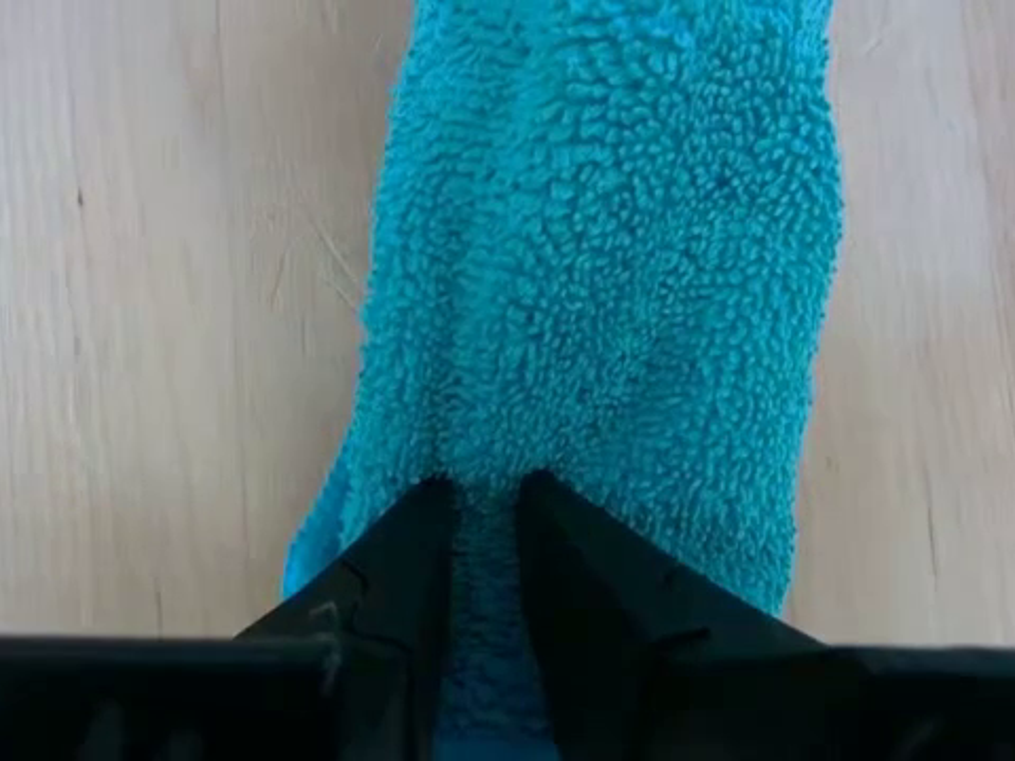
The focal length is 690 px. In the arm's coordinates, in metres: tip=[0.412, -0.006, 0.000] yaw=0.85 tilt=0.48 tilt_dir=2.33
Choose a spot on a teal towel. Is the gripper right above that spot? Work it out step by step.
Teal towel: pixel (610, 201)
Spot straight below the gripper: (487, 506)
Gap right in the image ≈ 0.016 m
Gap up in the image ≈ 0.044 m
Image right, in the arm's axes = (cos(yaw), sin(yaw)) = (cos(0.85), sin(0.85)) = (0.660, 0.751)
Image up, in the arm's axes = (-sin(yaw), cos(yaw)) = (-0.751, 0.660)
Move = gap right × image right + gap up × image up = 0.016 × (0.660, 0.751) + 0.044 × (-0.751, 0.660) = (-0.022, 0.041) m
Goal = tip + move = (0.412, -0.006) + (-0.022, 0.041) = (0.390, 0.035) m
Length of the move = √((-0.022)² + 0.041²) = 0.047 m
Lined up (within 0.02 m)? 0.047 ≥ 0.02, so no
